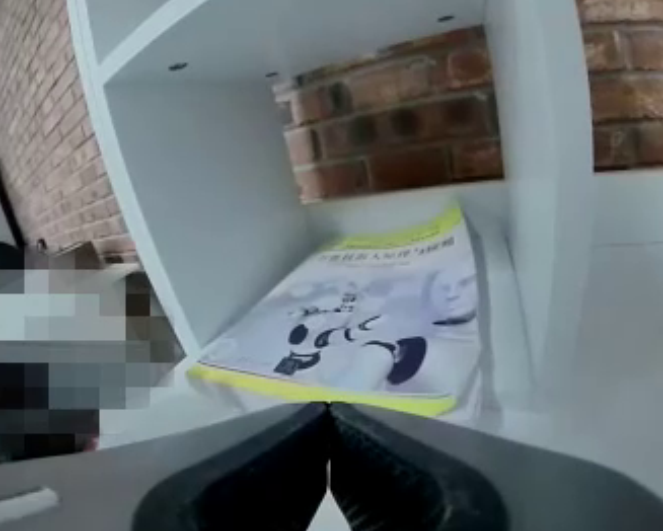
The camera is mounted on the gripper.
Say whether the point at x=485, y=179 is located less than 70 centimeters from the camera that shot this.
Yes
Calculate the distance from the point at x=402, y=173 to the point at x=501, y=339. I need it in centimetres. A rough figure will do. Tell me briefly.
It comes to 29 centimeters.
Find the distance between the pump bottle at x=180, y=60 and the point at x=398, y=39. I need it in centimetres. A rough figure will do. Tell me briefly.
I can't spot any pump bottle.
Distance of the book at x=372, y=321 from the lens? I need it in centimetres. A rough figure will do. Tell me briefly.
I'd say 21 centimeters.
